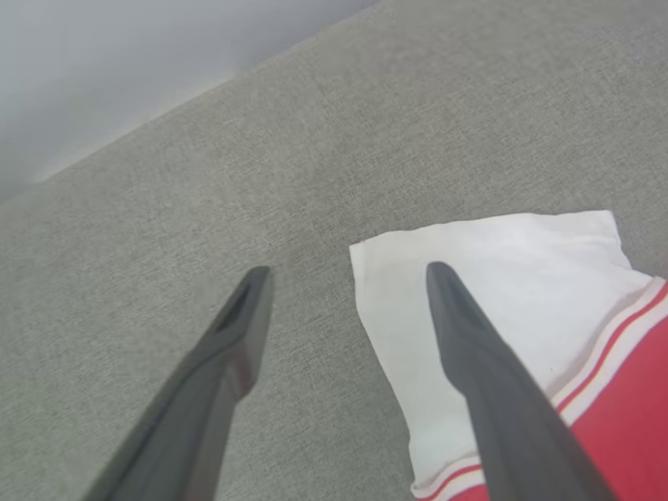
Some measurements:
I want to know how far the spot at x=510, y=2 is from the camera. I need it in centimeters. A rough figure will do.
24 centimeters.
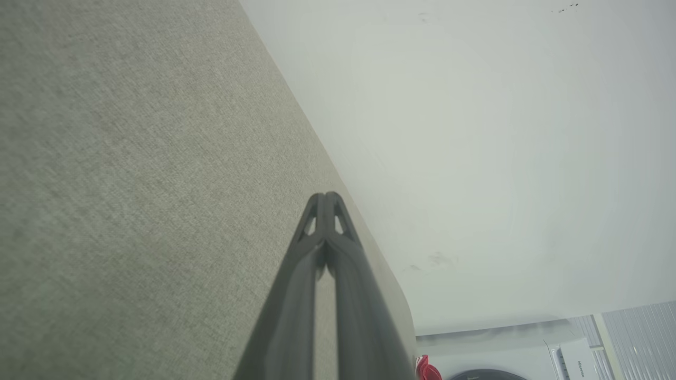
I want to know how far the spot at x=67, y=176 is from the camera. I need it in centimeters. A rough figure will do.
12 centimeters.
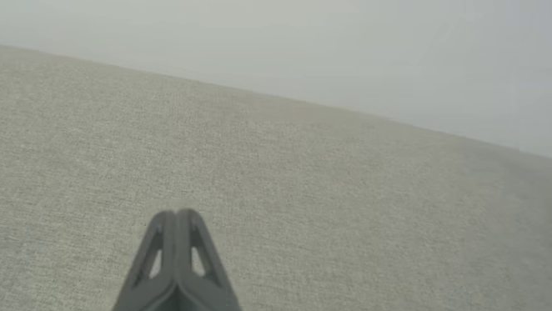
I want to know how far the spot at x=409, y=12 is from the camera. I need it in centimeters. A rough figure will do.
65 centimeters.
